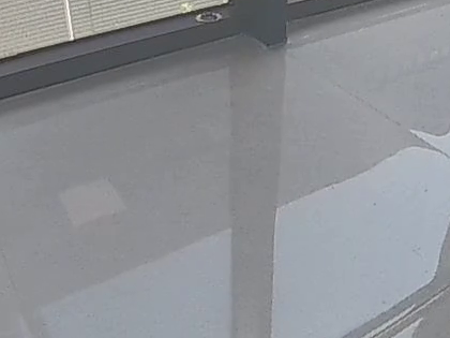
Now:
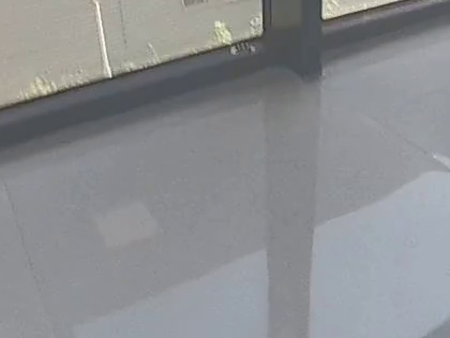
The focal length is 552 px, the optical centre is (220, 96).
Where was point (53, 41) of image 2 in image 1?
[17, 4]
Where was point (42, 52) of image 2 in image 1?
[6, 14]
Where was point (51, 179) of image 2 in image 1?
[14, 141]
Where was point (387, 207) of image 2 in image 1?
[350, 169]
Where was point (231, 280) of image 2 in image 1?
[194, 237]
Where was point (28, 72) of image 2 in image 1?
out of view
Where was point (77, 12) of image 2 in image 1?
out of view
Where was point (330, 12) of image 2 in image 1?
out of view
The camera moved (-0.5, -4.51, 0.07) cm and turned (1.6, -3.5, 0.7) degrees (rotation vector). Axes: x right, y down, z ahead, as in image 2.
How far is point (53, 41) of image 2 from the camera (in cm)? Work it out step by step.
Same point in image 1: (17, 4)
Lens distortion: too large to triangulate
Depth ≈ 126.3 cm
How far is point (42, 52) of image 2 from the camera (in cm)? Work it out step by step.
Same point in image 1: (6, 14)
Lens distortion: too large to triangulate
Depth ≈ 126.1 cm
